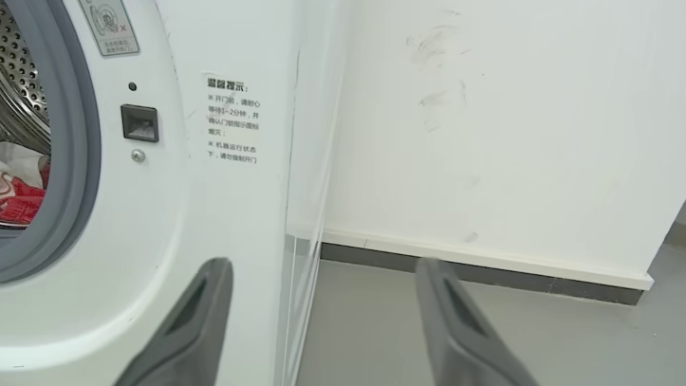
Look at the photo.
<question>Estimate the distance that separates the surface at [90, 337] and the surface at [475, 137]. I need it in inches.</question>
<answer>About 27.9 inches apart.</answer>
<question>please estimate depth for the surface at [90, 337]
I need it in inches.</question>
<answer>The camera is 14.6 inches from the surface at [90, 337].</answer>
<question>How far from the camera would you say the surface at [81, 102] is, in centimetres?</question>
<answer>The depth is 29.1 centimetres.</answer>
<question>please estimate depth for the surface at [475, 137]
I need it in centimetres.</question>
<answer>I'd estimate 87.3 centimetres.</answer>
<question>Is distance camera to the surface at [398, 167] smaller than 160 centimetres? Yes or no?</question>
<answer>Yes</answer>
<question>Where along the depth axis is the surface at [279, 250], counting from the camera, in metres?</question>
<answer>Maybe 0.306 metres.</answer>
